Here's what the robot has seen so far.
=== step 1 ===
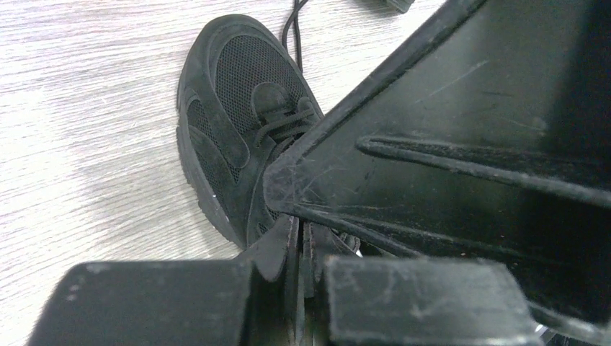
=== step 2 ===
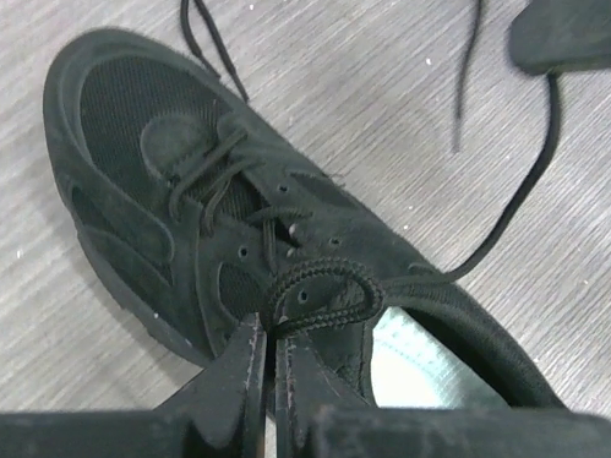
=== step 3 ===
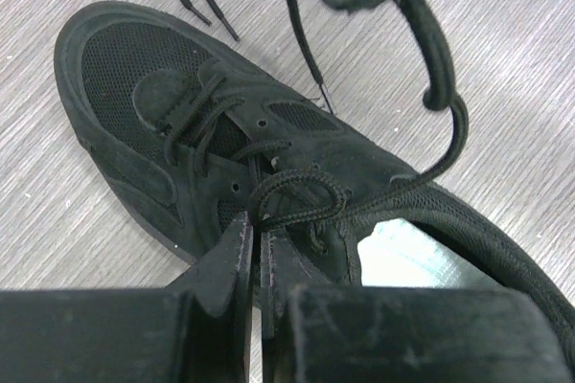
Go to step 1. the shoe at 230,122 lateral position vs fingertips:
1.7 inches to the left.
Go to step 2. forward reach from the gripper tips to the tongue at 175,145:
3.5 inches.
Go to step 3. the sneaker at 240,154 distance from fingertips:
1.1 inches.
